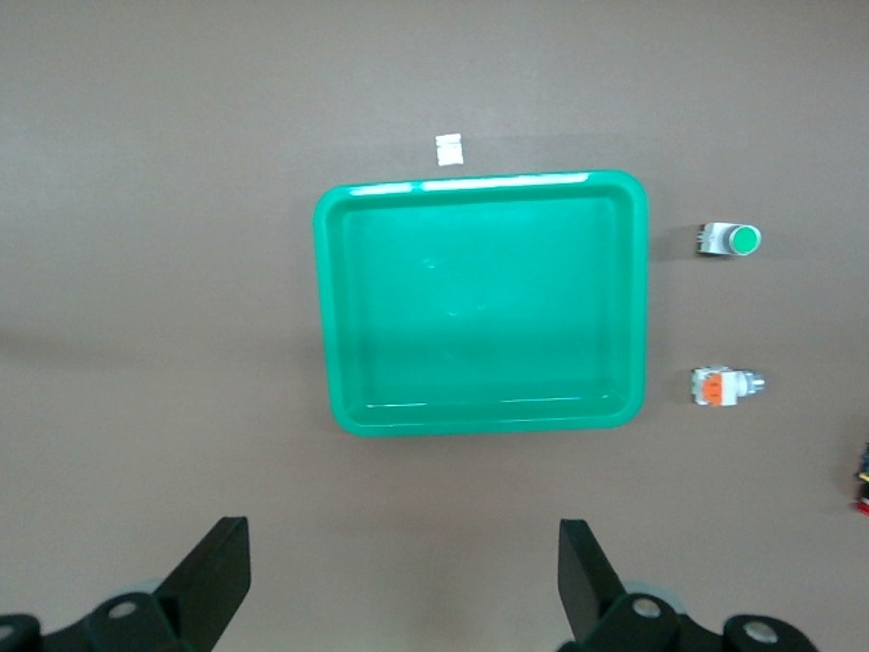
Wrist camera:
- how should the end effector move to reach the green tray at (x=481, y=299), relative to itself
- The move is 2.2 inches right, 2.4 inches up and 16.2 inches forward.
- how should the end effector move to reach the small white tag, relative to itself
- The move is 0.8 inches right, 8.5 inches up and 15.4 inches forward.
